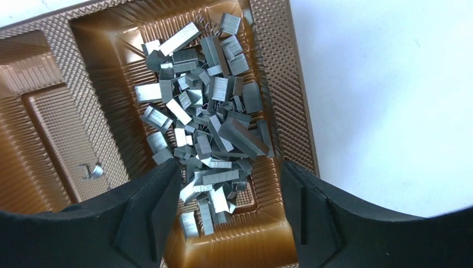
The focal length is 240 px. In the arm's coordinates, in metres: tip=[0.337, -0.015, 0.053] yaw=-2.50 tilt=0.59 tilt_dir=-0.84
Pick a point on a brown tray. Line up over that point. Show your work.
Brown tray: at (73, 68)
Spot straight below the gripper: (232, 150)
Offset right in the image: about -0.088 m
Offset up in the image: about 0.057 m
Image right, in the arm's axes = (cos(yaw), sin(yaw)) = (cos(-2.50), sin(-2.50)) = (-0.801, -0.598)
Image up, in the arm's axes = (-sin(yaw), cos(yaw)) = (0.598, -0.801)
Move = offset right * image right + offset up * image up = -0.088 * (-0.801, -0.598) + 0.057 * (0.598, -0.801) = (0.105, 0.007) m
Goal = tip + move = (0.337, -0.015) + (0.105, 0.007) = (0.442, -0.008) m
Distance to move = sqrt(0.105^2 + 0.007^2) = 0.105 m
Lined up before the move (within 0.02 m)? 0.105 >= 0.02, so no
